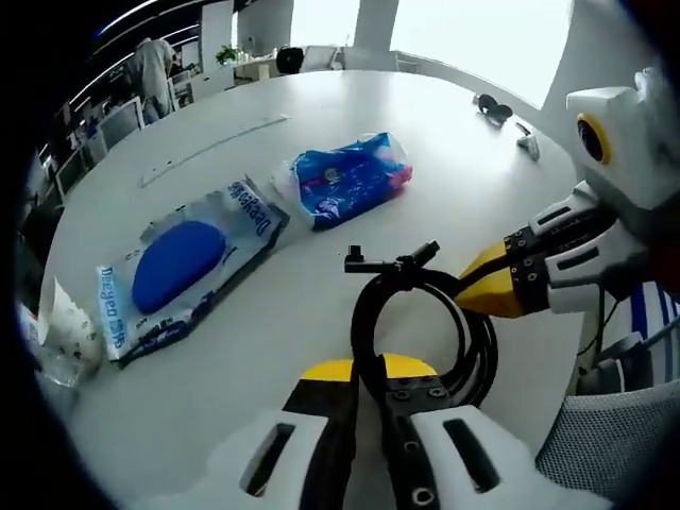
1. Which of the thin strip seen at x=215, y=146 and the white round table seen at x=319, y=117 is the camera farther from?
the white round table
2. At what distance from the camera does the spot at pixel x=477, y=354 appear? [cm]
13.1 cm
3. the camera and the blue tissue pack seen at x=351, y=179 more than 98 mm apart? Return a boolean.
true
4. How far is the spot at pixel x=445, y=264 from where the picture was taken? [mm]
192 mm
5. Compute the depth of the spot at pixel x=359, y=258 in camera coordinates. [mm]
140 mm
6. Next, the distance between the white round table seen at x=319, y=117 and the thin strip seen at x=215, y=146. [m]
0.198 m
